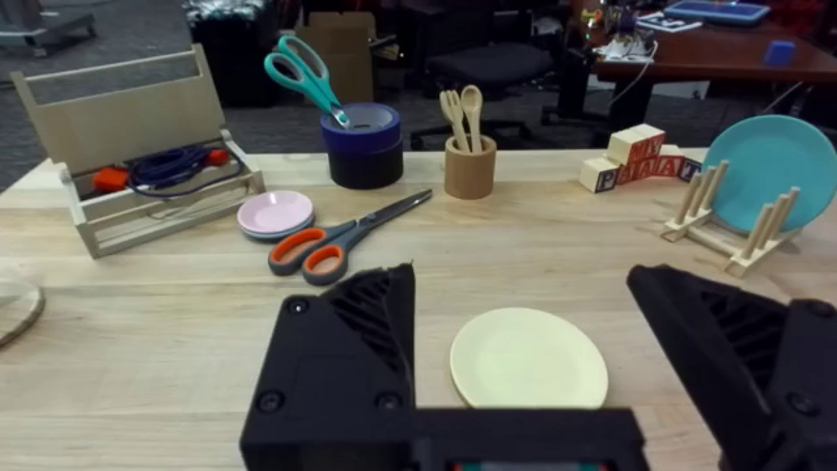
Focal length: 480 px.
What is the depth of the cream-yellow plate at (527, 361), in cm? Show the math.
Real size ≈ 11.6 cm
Edge pixels: (450, 356), (602, 359)
Size in the image = sqrt((602 - 450)^2 + (359 - 356)^2) = 152 px
Depth = focal length * real size / size in the image = 480 * 11.6 / 152 = 36.6 cm
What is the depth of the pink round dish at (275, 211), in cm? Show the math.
Real size ≈ 7.9 cm
Edge pixels: (238, 211), (311, 211)
Size in the image = 311 - 238 = 73 px
Depth = focal length * real size / size in the image = 480 * 7.9 / 73 = 51.9 cm
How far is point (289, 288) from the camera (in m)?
0.440
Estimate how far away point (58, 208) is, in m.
0.553
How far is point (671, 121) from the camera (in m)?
2.836
